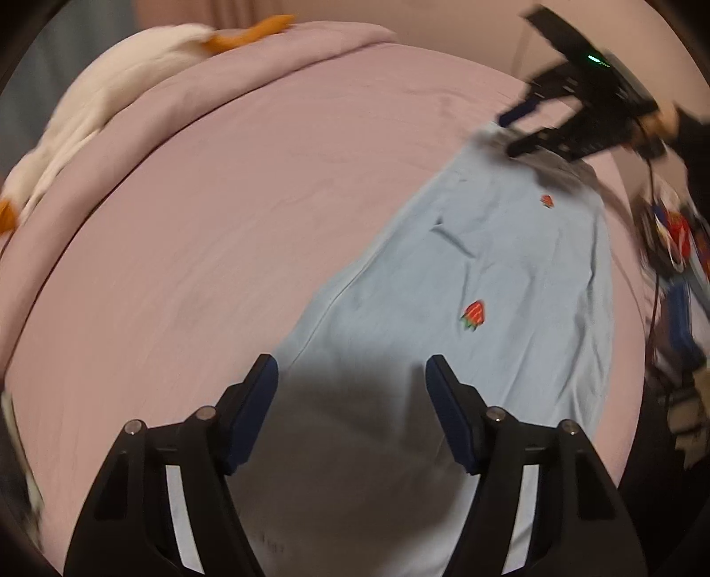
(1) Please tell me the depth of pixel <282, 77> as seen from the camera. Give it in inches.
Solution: It's 14.2 in away.
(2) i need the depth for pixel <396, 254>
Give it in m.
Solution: Roughly 0.173 m from the viewpoint.
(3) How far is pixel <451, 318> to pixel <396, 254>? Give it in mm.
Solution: That's roughly 54 mm.
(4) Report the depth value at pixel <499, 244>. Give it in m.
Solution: Its depth is about 0.176 m.
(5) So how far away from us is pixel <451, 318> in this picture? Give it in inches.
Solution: Close to 5.9 in.
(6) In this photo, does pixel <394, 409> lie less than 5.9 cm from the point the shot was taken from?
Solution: Nope.
